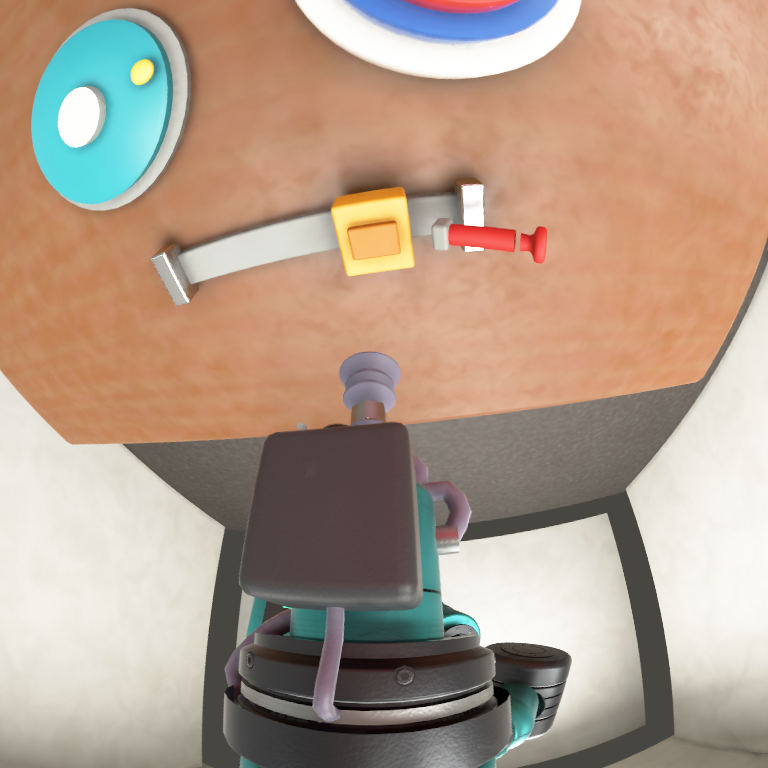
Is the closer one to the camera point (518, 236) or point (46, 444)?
point (518, 236)

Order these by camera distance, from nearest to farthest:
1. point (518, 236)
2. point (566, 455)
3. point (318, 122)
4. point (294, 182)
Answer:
point (318, 122) < point (294, 182) < point (518, 236) < point (566, 455)

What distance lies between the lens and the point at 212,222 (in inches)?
10.02

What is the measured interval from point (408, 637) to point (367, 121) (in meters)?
0.293

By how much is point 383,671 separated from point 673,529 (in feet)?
12.406

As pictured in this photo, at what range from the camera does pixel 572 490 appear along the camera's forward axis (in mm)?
2976

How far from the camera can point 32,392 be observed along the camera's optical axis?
419 millimetres

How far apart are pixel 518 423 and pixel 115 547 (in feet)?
10.855

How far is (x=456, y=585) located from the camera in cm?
357.6

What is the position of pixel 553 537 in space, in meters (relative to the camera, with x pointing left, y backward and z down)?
(-2.246, -3.732, 2.034)

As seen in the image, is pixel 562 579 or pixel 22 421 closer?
pixel 22 421

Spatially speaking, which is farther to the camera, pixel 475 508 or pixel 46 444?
pixel 475 508

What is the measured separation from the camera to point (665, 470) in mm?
2404

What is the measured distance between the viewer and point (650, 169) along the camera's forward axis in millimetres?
201

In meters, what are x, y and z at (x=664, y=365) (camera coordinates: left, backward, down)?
(-0.435, -0.392, -0.029)

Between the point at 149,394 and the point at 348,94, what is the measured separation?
470mm

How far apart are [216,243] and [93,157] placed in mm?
156

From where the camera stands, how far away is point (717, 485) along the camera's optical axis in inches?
65.02

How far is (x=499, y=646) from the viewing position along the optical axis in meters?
0.248

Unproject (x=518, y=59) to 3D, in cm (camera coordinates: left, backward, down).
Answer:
(-9.3, -14.1, -22.5)

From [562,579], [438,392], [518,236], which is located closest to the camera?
[518,236]

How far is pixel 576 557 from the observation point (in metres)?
3.463

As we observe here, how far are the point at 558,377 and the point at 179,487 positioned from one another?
3.503 m
